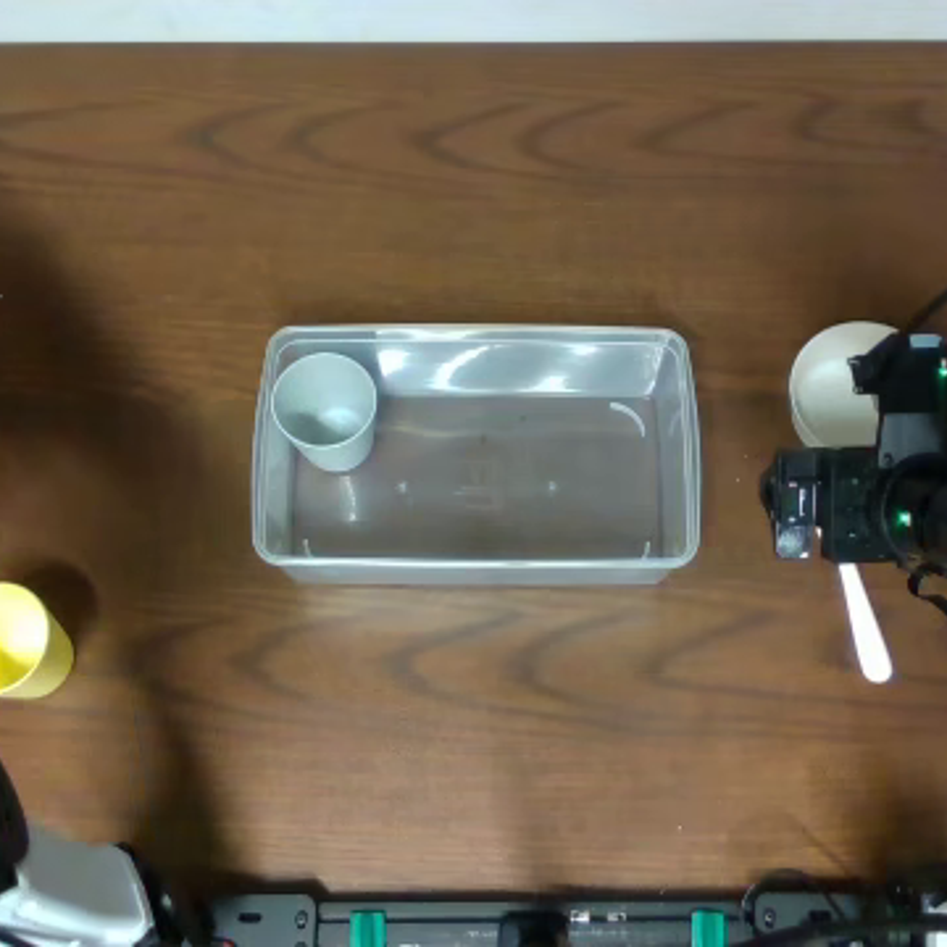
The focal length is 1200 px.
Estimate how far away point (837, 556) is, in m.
0.696
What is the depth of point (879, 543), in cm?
70.1
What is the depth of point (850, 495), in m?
0.693
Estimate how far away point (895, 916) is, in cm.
70.5
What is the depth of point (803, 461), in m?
0.707
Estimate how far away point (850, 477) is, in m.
0.692
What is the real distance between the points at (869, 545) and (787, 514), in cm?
4.9
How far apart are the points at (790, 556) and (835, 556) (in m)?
0.031
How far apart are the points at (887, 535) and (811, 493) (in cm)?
5.1
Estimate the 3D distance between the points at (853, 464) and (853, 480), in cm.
0.9
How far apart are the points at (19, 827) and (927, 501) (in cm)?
48.1
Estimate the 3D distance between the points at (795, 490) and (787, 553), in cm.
4.0
